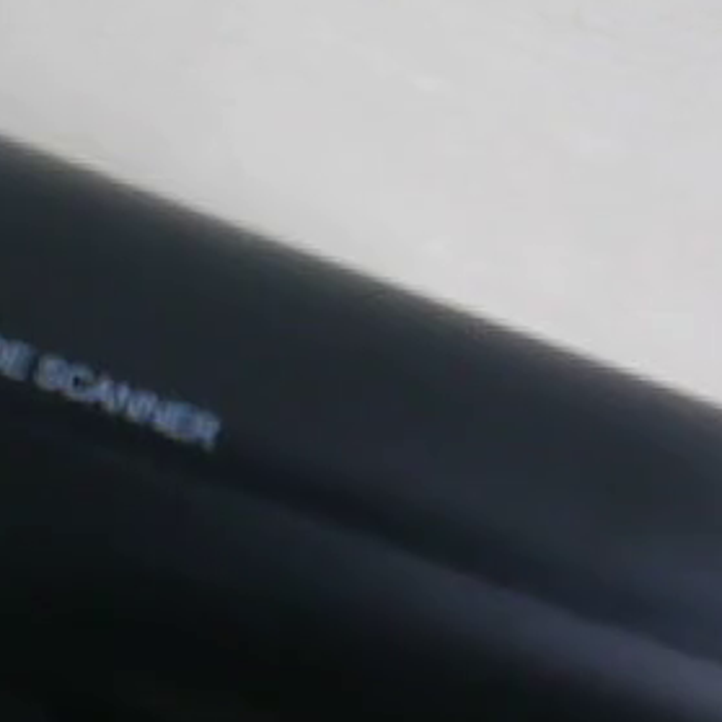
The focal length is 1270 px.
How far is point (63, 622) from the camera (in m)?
0.083
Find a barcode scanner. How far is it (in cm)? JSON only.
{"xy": [133, 467], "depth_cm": 8.0}
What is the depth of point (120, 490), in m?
0.080
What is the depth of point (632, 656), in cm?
8.2
